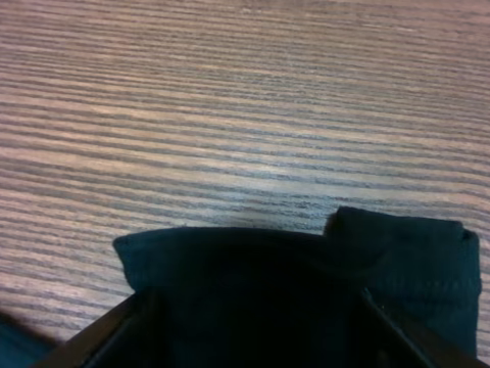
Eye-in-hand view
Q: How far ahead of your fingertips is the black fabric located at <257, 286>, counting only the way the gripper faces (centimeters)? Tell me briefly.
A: Looks like 0.6 cm.
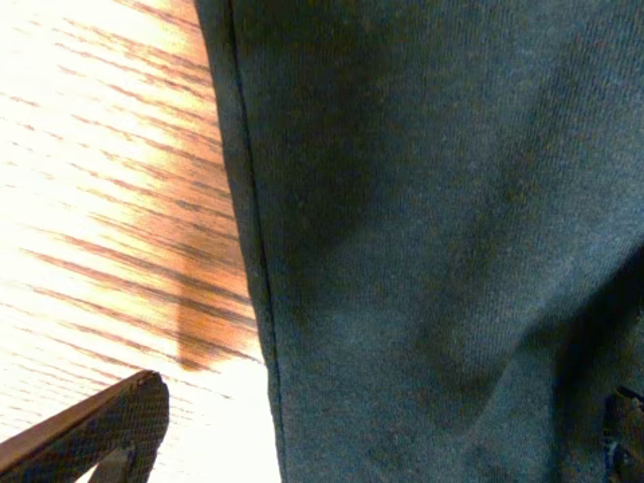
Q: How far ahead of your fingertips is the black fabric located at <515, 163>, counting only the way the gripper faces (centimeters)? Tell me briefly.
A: Looks like 1.1 cm.
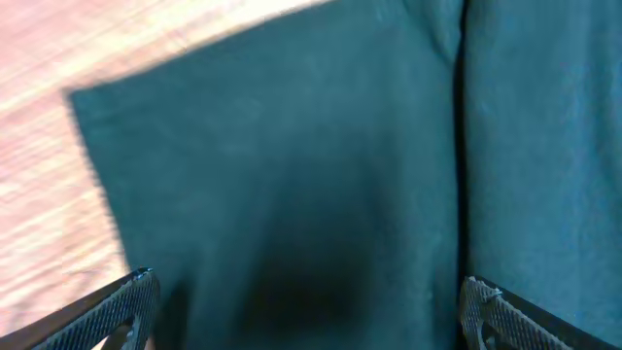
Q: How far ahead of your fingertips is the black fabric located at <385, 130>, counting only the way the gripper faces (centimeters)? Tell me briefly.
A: Looks like 6.2 cm.
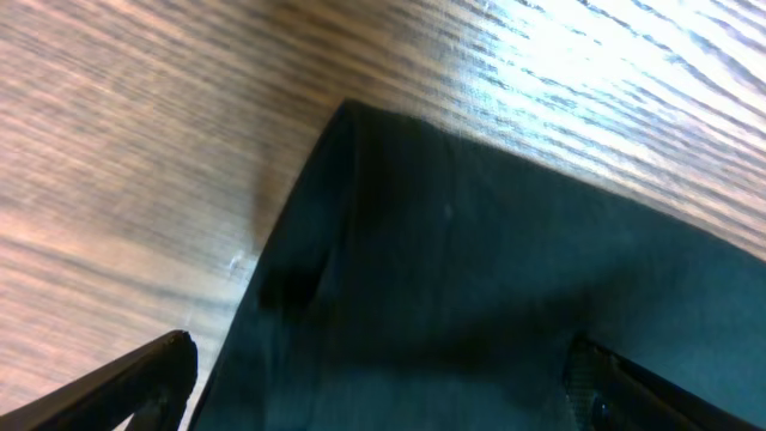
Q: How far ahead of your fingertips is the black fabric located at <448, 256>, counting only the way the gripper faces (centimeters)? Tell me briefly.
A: Looks like 2.5 cm.
